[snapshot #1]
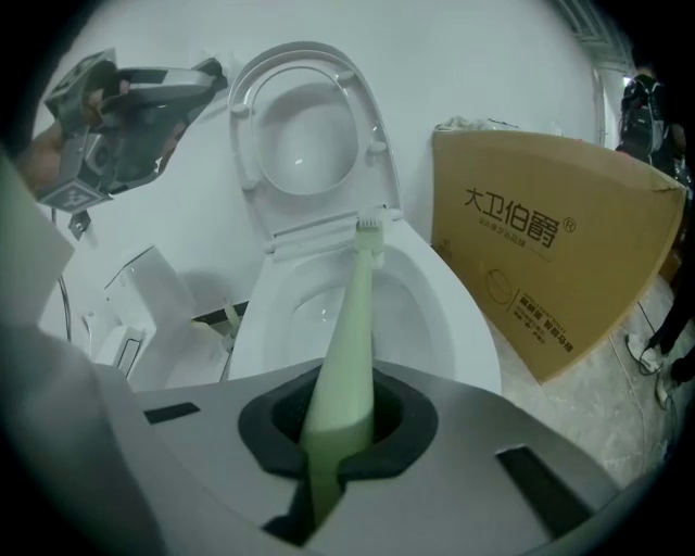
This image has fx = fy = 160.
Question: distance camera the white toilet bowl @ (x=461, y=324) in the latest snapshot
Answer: Close to 15.8cm.

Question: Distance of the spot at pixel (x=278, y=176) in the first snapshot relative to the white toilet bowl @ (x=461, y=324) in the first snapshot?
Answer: That's roughly 45.6cm.

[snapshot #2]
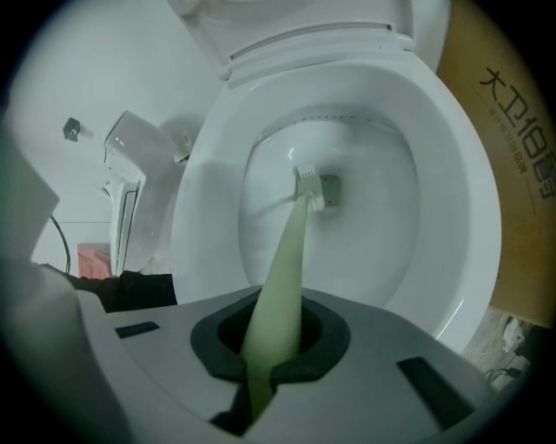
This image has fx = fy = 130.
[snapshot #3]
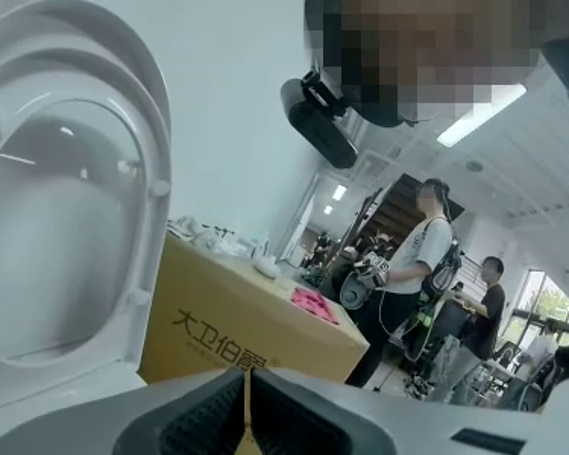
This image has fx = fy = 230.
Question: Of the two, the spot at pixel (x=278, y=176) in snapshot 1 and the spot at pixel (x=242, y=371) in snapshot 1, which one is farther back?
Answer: My answer is the spot at pixel (x=278, y=176) in snapshot 1.

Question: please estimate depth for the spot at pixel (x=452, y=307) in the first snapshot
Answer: It's 17.8cm away.

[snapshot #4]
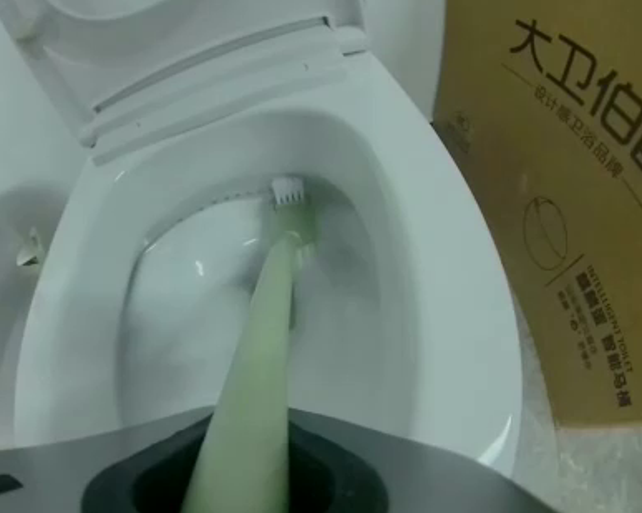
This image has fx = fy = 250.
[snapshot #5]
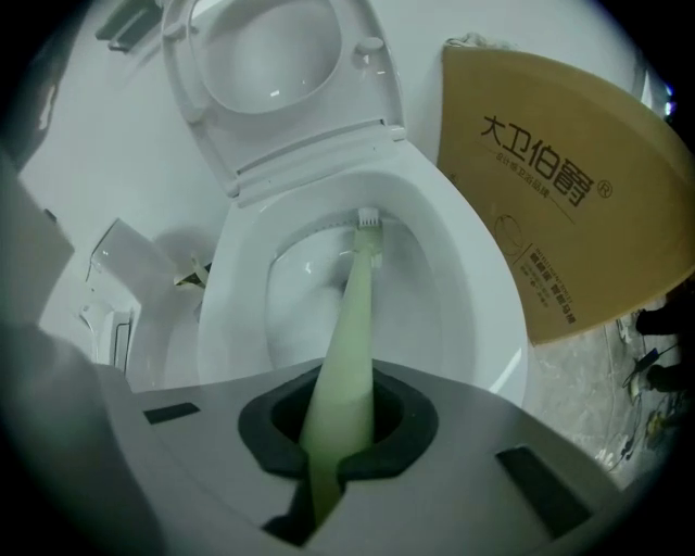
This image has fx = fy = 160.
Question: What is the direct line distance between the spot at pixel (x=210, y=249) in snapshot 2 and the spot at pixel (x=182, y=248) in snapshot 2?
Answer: Somewhere around 3.2cm.

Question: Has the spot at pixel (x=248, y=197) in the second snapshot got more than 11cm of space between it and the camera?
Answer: Yes.

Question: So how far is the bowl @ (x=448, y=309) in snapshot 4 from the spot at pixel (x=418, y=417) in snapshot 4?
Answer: ~4.7cm

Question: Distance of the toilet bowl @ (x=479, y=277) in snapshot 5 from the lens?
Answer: Maybe 11.4cm.

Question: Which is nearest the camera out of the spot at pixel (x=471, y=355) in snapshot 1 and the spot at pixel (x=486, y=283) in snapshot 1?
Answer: The spot at pixel (x=471, y=355) in snapshot 1 is nearer the lens.

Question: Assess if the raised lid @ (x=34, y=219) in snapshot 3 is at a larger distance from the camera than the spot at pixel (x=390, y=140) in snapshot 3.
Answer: No.

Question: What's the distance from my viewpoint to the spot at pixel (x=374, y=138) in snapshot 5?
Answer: 22.8cm or so.

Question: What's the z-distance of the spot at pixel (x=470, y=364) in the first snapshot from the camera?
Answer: Depth: 12.5cm.

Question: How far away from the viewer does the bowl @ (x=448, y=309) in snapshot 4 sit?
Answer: The camera is 11.0cm from the bowl @ (x=448, y=309) in snapshot 4.

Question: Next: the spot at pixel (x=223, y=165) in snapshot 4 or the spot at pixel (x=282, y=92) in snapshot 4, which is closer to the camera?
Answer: The spot at pixel (x=282, y=92) in snapshot 4 is the nearer one.

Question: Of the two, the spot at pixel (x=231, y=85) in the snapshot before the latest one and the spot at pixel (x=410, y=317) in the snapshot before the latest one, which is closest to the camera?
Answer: It looks like the spot at pixel (x=410, y=317) in the snapshot before the latest one is nearer.

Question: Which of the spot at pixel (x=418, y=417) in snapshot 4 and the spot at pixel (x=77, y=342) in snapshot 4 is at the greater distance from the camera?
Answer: The spot at pixel (x=77, y=342) in snapshot 4, I'd say.

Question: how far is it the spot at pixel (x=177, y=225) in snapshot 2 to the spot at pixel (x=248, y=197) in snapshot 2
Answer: About 13.3cm, straight-line.

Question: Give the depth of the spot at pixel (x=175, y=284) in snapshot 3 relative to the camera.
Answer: Roughly 69.5cm from the viewpoint.

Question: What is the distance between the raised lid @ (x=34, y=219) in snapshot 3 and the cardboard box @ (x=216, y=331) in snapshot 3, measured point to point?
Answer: roughly 60.5cm

